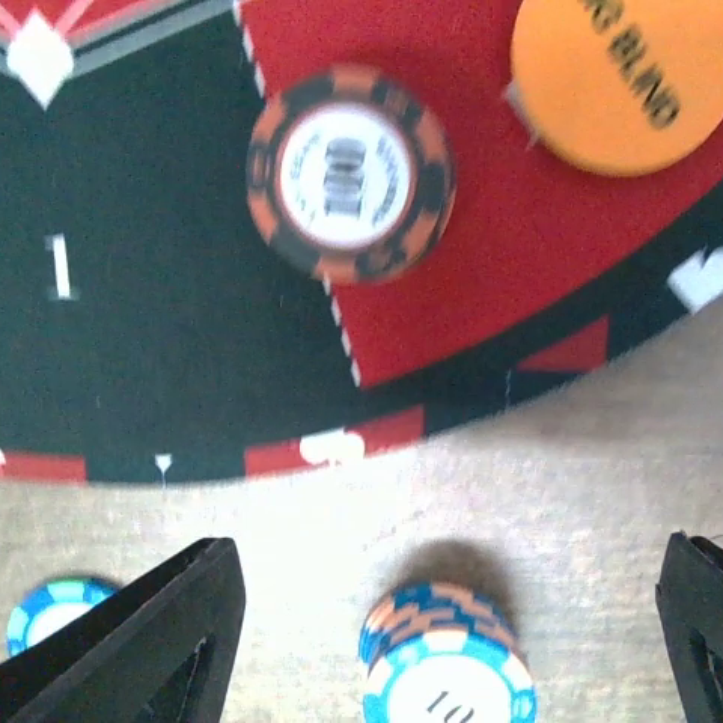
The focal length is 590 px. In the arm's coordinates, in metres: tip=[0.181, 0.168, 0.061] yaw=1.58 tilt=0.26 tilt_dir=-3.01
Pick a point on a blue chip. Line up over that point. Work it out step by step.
Blue chip: at (61, 601)
Spot straight below the gripper: (457, 462)
Offset right in the picture ≈ -0.105 m
Offset up in the picture ≈ -0.040 m
Picture right, in the arm's axes = (cos(yaw), sin(yaw)) = (cos(1.58), sin(1.58)) = (-0.009, 1.000)
Picture up, in the arm's axes = (-sin(yaw), cos(yaw)) = (-1.000, -0.009)
Move = offset right × picture right + offset up × picture up = -0.105 × (-0.009, 1.000) + (-0.040) × (-1.000, -0.009) = (0.041, -0.105) m
Target = tip + move = (0.181, 0.168) + (0.041, -0.105) = (0.222, 0.063) m
Length of the move = √(0.041² + (-0.105)²) = 0.113 m
Lined up before the move (within 0.02 m)? 0.113 ≥ 0.02, so no
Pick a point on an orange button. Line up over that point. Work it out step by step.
Orange button: at (627, 83)
Spot straight below the gripper: (457, 462)
Offset right in the picture ≈ 0.035 m
Offset up in the picture ≈ 0.087 m
Picture right, in the arm's axes = (cos(yaw), sin(yaw)) = (cos(1.58), sin(1.58)) = (-0.009, 1.000)
Picture up, in the arm's axes = (-sin(yaw), cos(yaw)) = (-1.000, -0.009)
Move = offset right × picture right + offset up × picture up = 0.035 × (-0.009, 1.000) + 0.087 × (-1.000, -0.009) = (-0.087, 0.034) m
Target = tip + move = (0.181, 0.168) + (-0.087, 0.034) = (0.094, 0.202) m
Length of the move = √((-0.087)² + 0.034²) = 0.093 m
Lined up before the move (within 0.02 m)? 0.093 ≥ 0.02, so no
